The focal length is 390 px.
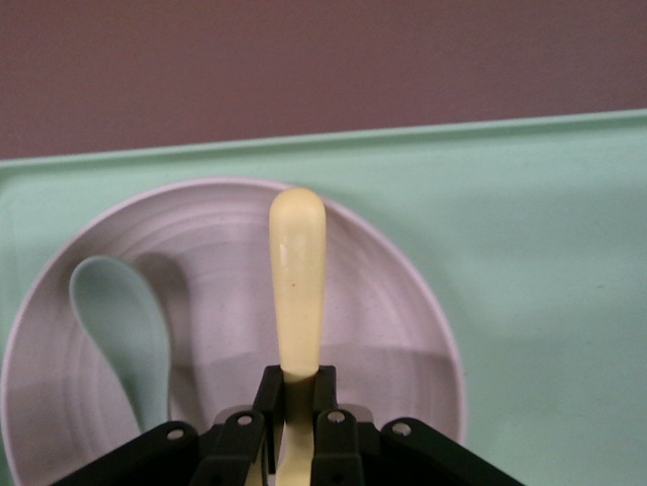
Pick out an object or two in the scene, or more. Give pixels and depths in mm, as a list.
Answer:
- plate [384, 324]: 182 mm

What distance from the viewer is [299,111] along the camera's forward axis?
18.6 cm

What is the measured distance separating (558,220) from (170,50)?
200mm

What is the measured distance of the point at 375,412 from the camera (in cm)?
18.3

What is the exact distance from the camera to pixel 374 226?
18.3 cm

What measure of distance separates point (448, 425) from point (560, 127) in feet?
0.47

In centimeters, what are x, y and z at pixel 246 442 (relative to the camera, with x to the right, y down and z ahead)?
(-2.2, 5.4, 10.6)

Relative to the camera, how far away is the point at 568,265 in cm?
18.0

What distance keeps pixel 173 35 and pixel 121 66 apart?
1.15 inches

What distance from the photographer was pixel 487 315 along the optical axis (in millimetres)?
182

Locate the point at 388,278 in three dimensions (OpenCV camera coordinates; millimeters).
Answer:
(29, 16, 179)

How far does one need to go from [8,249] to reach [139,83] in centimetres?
10.3

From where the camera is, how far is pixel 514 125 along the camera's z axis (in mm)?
175

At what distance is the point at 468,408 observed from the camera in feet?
0.60

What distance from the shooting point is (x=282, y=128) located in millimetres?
186
